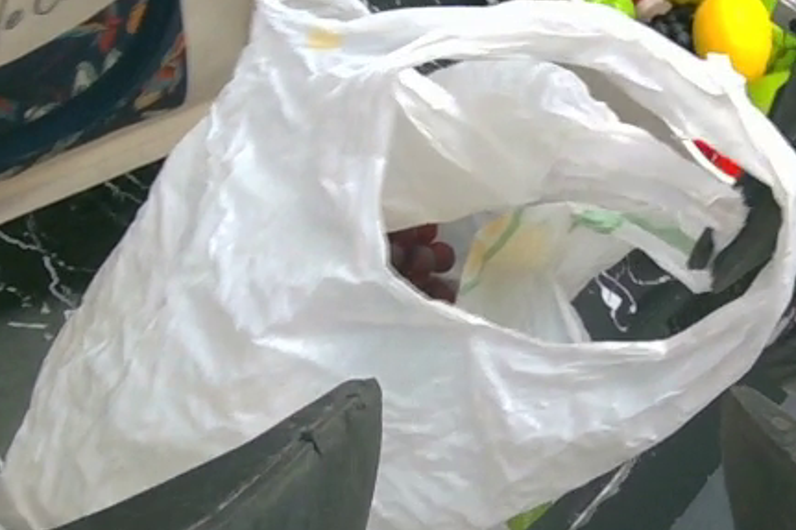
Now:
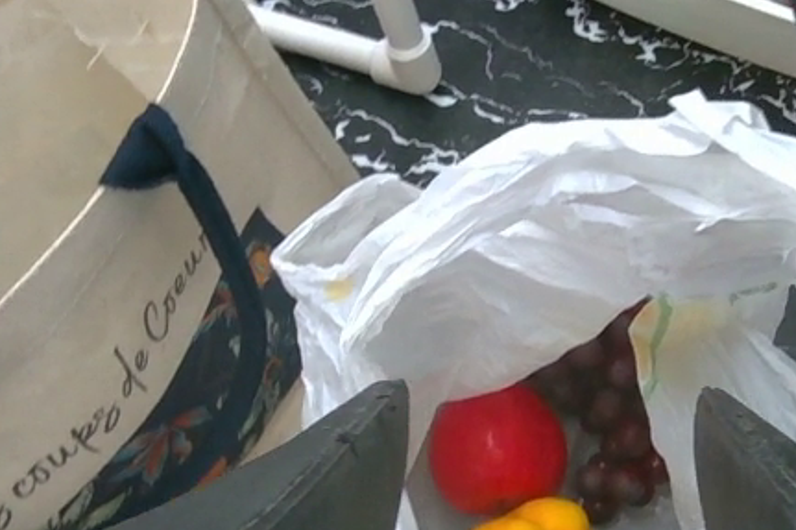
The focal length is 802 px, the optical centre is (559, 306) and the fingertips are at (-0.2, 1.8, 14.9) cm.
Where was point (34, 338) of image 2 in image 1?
out of view
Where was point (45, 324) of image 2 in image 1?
out of view
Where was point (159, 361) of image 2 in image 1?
[24, 32]
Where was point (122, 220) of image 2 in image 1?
out of view
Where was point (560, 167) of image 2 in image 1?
[611, 46]
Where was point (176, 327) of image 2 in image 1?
[57, 14]
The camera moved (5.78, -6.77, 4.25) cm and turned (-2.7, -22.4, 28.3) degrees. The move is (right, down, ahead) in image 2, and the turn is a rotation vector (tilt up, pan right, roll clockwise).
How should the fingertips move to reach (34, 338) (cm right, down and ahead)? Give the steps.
In image 1: out of view, so can't triangulate
Estimated depth ≈ 27.8 cm
Right of the camera ≈ -18.5 cm
Down from the camera ≈ 1.1 cm
Offset = (right, down, depth) - fingertips = (-18.5, 1.1, 27.8) - (-0.2, 1.8, 14.9) = (-18.3, -0.7, 12.9) cm
Is that point where the fingertips would close? no
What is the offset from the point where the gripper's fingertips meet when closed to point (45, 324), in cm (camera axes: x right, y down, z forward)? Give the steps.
In image 1: out of view, so can't triangulate
Estimated depth ≈ 27.9 cm
Right of the camera ≈ -18.2 cm
Down from the camera ≈ 0.6 cm
Offset = (right, down, depth) - fingertips = (-18.2, 0.6, 27.9) - (-0.2, 1.8, 14.9) = (-18.0, -1.2, 13.0) cm
Is that point where the fingertips would close? no
